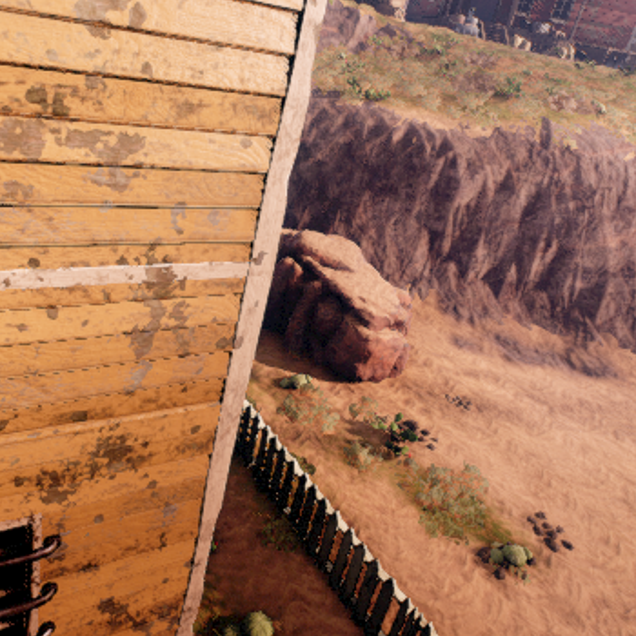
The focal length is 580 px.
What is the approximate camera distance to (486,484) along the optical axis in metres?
10.4

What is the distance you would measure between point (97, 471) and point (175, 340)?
1.03 metres

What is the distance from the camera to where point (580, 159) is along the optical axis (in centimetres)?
1785

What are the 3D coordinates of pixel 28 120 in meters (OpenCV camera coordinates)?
(-1.32, -0.90, 2.44)

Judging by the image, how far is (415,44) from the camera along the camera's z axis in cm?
2388

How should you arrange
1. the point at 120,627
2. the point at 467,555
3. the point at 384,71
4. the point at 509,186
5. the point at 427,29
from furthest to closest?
1. the point at 427,29
2. the point at 384,71
3. the point at 509,186
4. the point at 467,555
5. the point at 120,627

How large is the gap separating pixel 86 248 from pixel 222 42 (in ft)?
4.12

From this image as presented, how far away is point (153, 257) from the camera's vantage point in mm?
3151

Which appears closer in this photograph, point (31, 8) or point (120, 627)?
point (31, 8)

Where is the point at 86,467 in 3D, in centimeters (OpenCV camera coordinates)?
(-150, 95, 362)

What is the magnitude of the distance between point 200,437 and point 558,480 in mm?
8914

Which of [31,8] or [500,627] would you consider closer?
[31,8]

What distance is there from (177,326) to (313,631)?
5.32m

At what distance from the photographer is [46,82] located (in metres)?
2.41

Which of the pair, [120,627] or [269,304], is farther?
[269,304]

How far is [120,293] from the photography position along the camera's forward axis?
3137mm

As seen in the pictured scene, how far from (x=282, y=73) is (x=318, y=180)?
15001mm

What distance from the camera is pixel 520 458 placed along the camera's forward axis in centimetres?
1153

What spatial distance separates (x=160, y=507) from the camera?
13.8 feet

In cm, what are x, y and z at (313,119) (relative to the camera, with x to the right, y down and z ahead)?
(-23, -641, 1840)

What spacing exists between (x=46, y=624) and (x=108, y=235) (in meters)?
3.00

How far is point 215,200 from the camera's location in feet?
10.5

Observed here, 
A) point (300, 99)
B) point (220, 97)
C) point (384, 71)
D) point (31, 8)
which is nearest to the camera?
point (31, 8)
